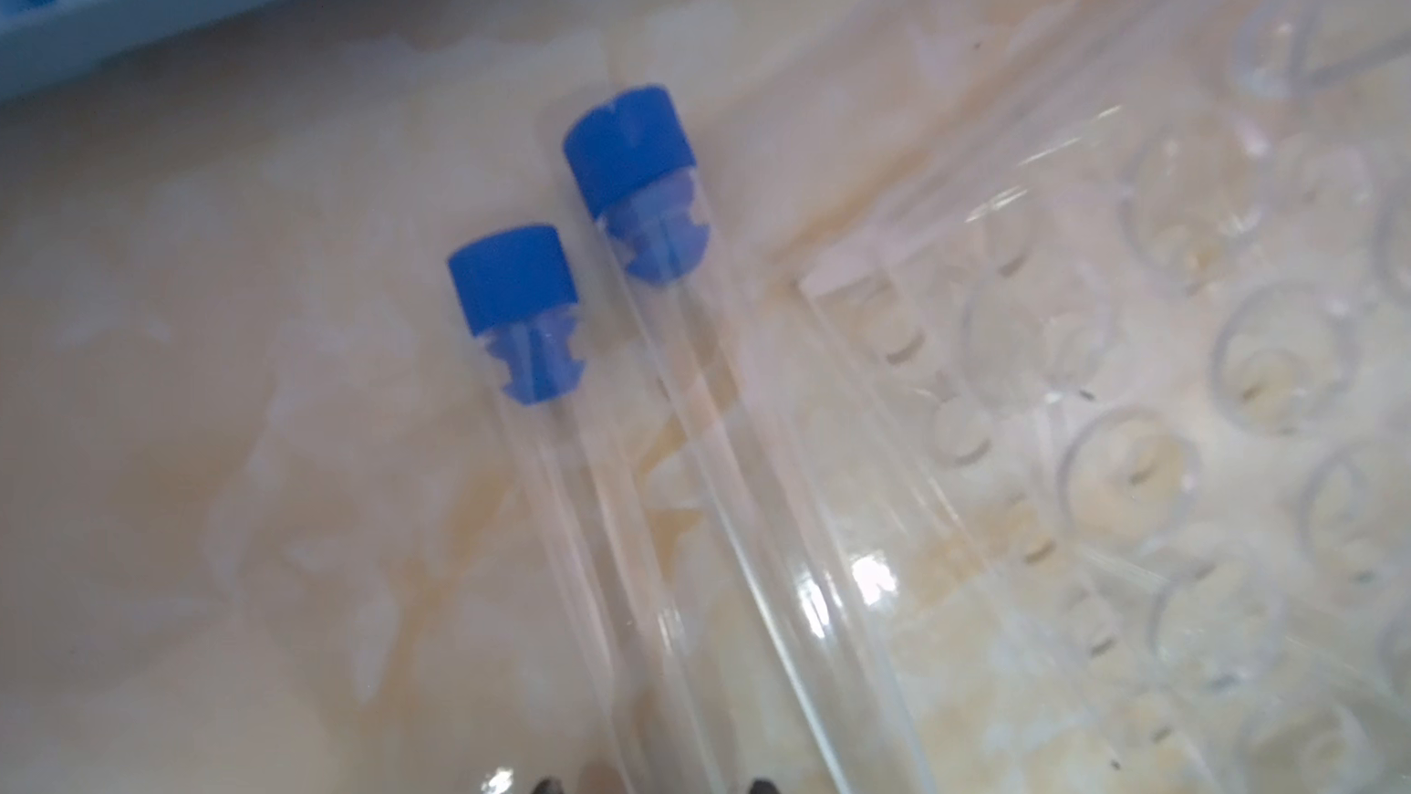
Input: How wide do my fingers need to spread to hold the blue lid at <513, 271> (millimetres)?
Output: 15 mm
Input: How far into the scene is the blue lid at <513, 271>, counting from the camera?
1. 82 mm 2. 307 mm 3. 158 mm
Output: 1.
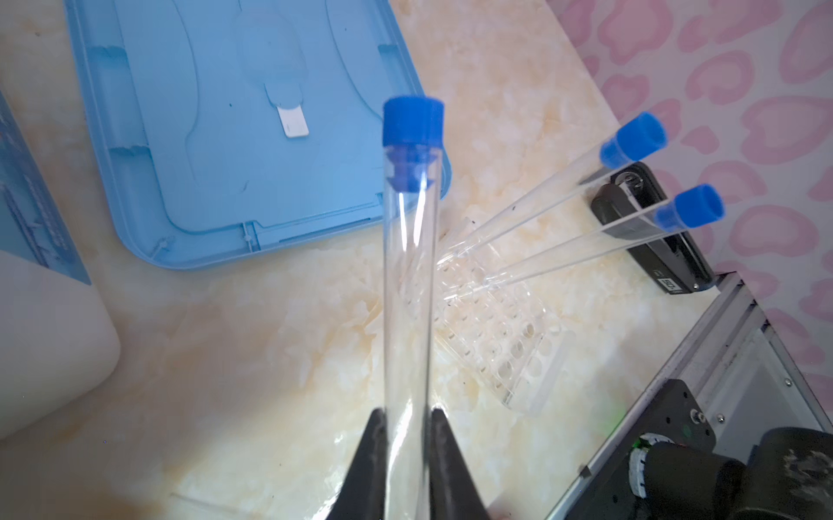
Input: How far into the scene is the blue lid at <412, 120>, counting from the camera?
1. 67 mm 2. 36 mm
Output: 1.
